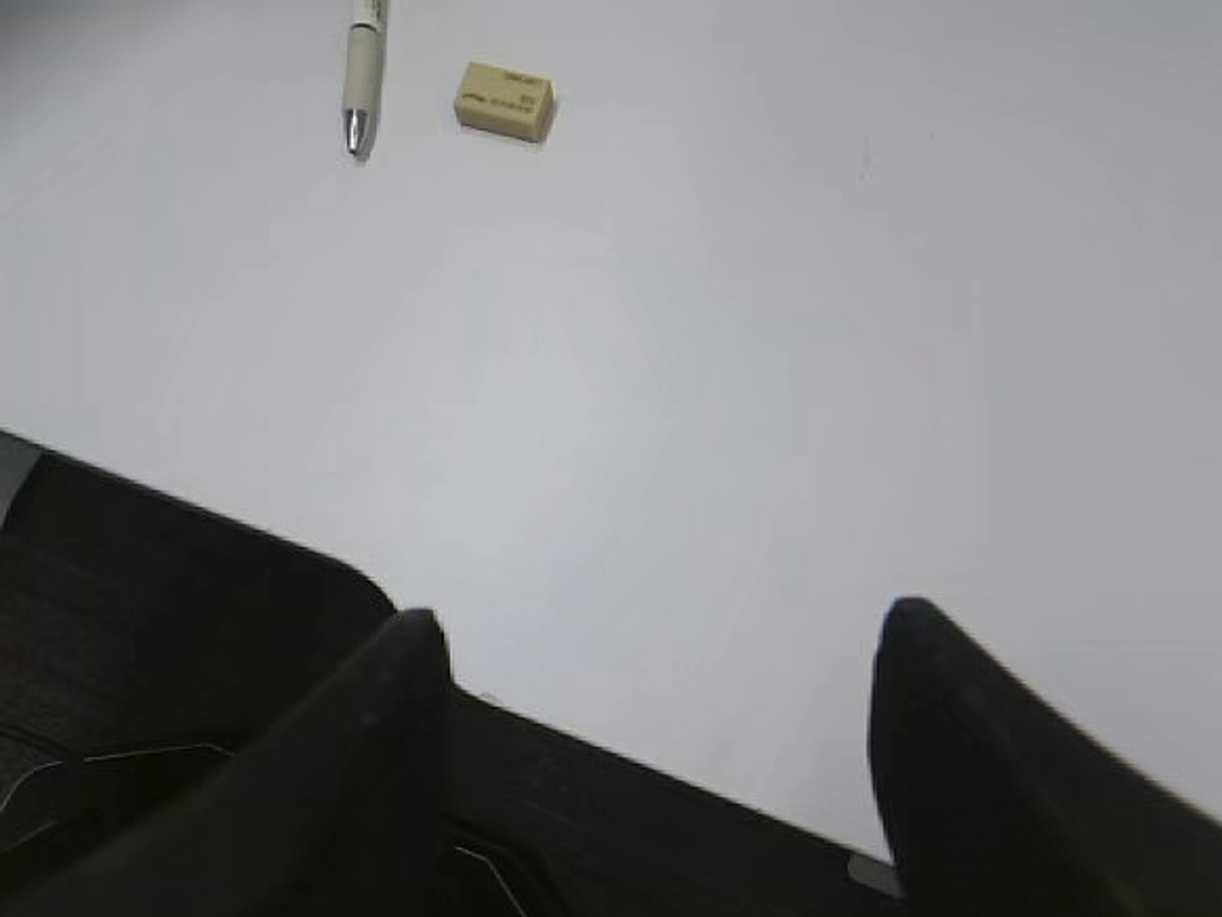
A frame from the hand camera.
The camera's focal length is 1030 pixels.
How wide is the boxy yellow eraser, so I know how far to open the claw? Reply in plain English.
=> I'd say 2.3 centimeters.
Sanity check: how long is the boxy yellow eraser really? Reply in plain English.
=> around 3.4 centimeters
